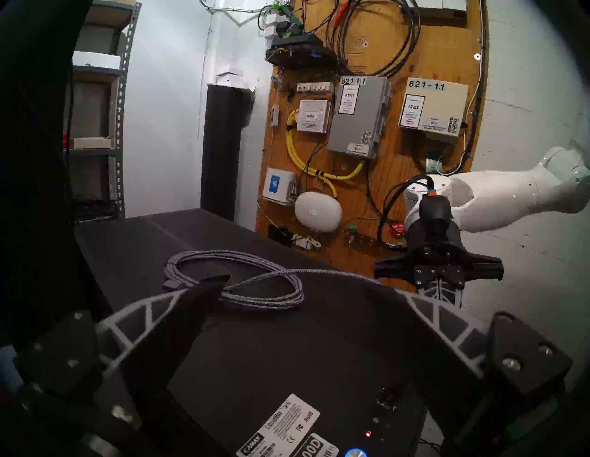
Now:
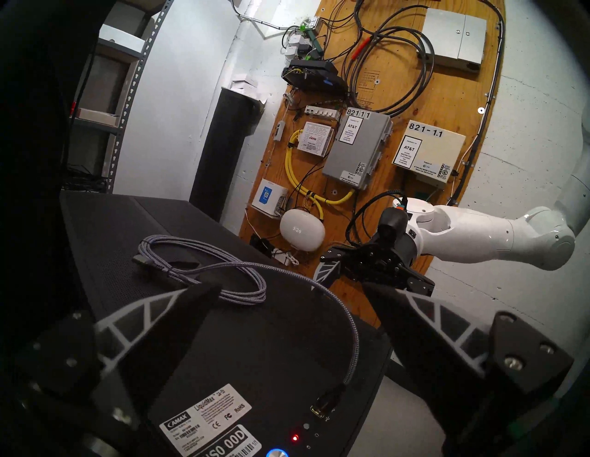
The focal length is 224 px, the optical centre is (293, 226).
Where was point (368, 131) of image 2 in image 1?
[367, 97]
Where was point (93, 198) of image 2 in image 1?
[109, 227]
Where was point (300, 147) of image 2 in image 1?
[299, 128]
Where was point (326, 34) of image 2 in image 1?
[302, 7]
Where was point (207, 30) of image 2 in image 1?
[181, 31]
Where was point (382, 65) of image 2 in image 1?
[367, 27]
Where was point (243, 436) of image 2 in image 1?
[319, 444]
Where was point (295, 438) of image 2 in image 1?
[368, 434]
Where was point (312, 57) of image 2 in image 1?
[292, 33]
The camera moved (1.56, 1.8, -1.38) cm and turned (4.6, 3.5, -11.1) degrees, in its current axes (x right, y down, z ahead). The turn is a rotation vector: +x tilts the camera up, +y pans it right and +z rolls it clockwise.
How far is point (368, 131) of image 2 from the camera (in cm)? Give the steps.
Match in image 1: (367, 97)
Lens distortion: too large to triangulate
Estimated depth: about 102.7 cm
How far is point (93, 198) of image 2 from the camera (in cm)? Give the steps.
Match in image 1: (109, 227)
Lens distortion: too large to triangulate
Estimated depth: about 41.1 cm
